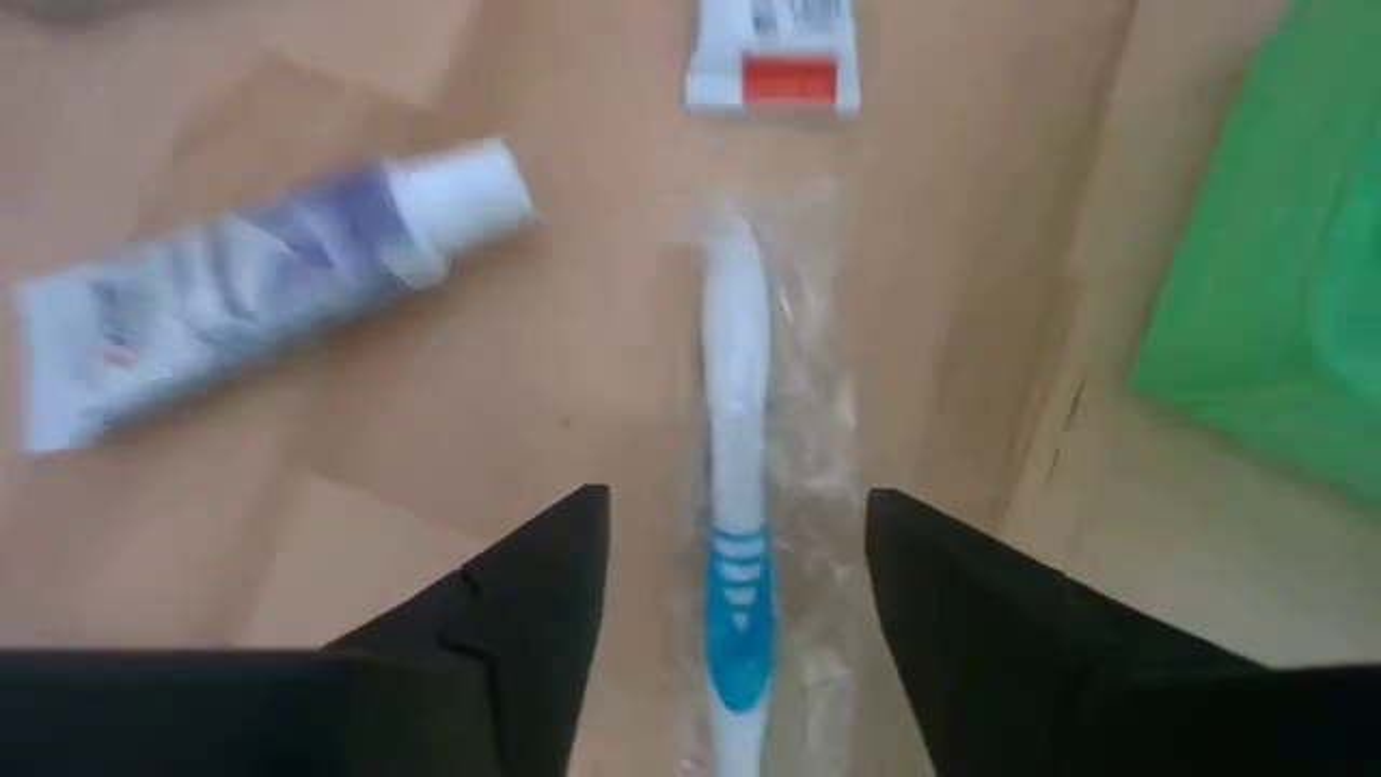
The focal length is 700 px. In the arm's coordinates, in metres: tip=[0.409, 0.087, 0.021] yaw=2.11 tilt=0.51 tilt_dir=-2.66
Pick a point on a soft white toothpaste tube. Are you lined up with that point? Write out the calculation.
Soft white toothpaste tube: at (262, 268)
Spot straight below the gripper: (737, 507)
Gap right in the image ≈ -0.086 m
Gap up in the image ≈ 0.042 m
Image right, in the arm's axes = (cos(yaw), sin(yaw)) = (cos(2.11), sin(2.11)) = (-0.513, 0.858)
Image up, in the arm's axes = (-sin(yaw), cos(yaw)) = (-0.858, -0.513)
Move = gap right · image right + gap up · image up = -0.086 · (-0.513, 0.858) + 0.042 · (-0.858, -0.513) = (0.008, -0.095) m
Target = tip + move = (0.409, 0.087) + (0.008, -0.095) = (0.417, -0.008) m
Distance to move = √(0.008² + (-0.095)²) = 0.095 m
Lined up (within 0.02 m)? 0.095 ≥ 0.02, so no
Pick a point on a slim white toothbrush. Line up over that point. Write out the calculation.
Slim white toothbrush: at (732, 456)
Spot straight below the gripper: (737, 507)
Gap right in the image ≈ -0.001 m
Gap up in the image ≈ 0.010 m
Image right, in the arm's axes = (cos(yaw), sin(yaw)) = (cos(2.11), sin(2.11)) = (-0.513, 0.858)
Image up, in the arm's axes = (-sin(yaw), cos(yaw)) = (-0.858, -0.513)
Move = gap right · image right + gap up · image up = -0.001 · (-0.513, 0.858) + 0.010 · (-0.858, -0.513) = (-0.008, -0.006) m
Target = tip + move = (0.409, 0.087) + (-0.008, -0.006) = (0.401, 0.081) m
Distance to move = √((-0.008)² + (-0.006)²) = 0.010 m
Already lined up (within 0.02 m)? 0.010 < 0.02, so yes
